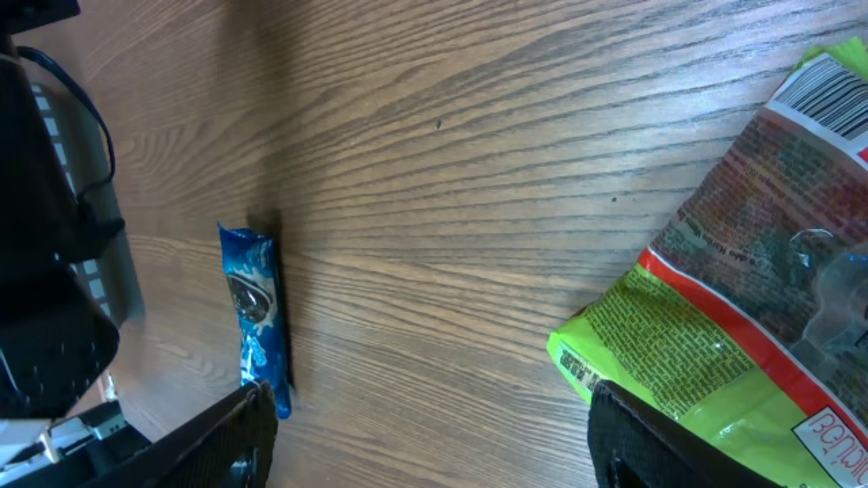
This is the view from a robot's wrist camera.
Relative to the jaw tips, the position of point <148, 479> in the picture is lower.
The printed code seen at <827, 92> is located 15.0 cm from the end effector's fingertips.
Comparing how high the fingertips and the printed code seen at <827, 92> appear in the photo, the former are lower.
